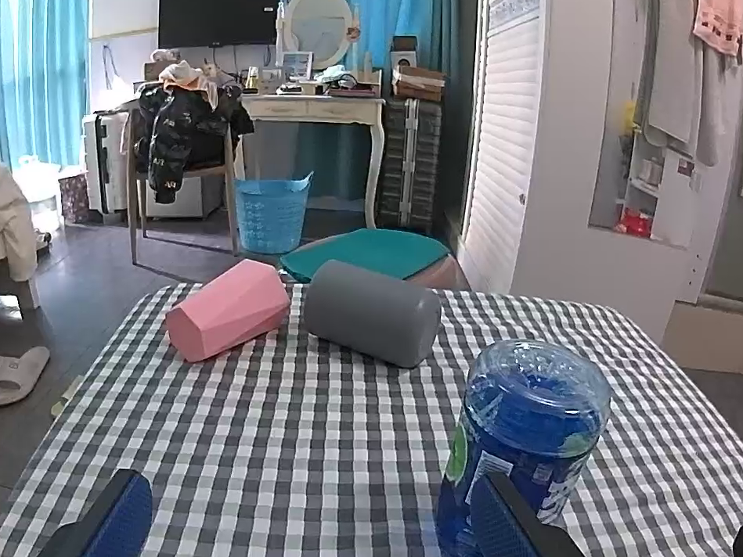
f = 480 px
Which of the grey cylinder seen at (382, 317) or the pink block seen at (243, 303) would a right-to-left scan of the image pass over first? the grey cylinder
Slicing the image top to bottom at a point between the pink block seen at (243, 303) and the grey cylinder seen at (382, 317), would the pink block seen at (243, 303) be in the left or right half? left
